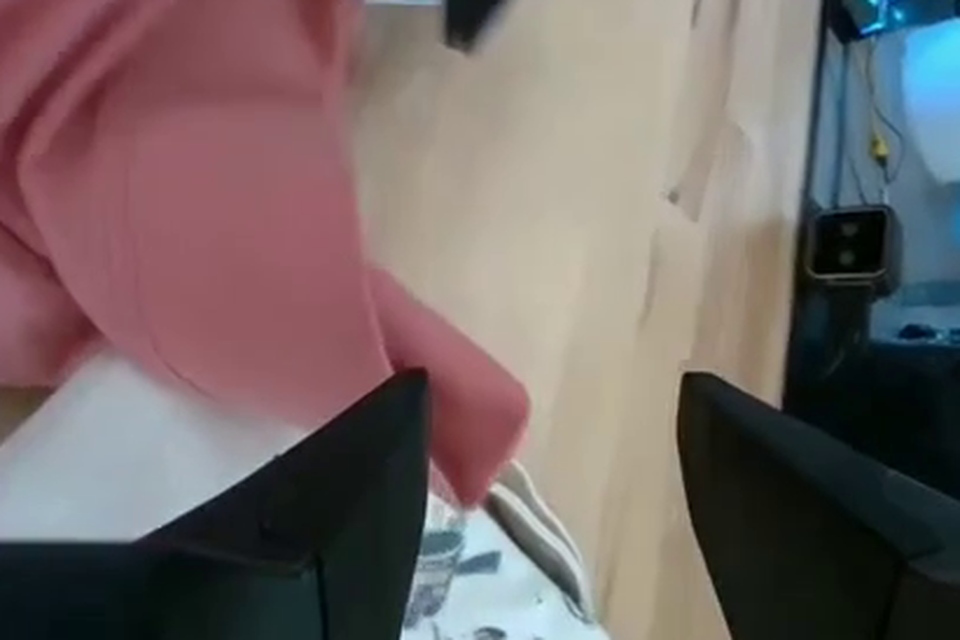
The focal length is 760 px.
How far is the pink cloth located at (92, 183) from the end of the gripper fingers?
1) 0.113 m
2) 0.073 m
1
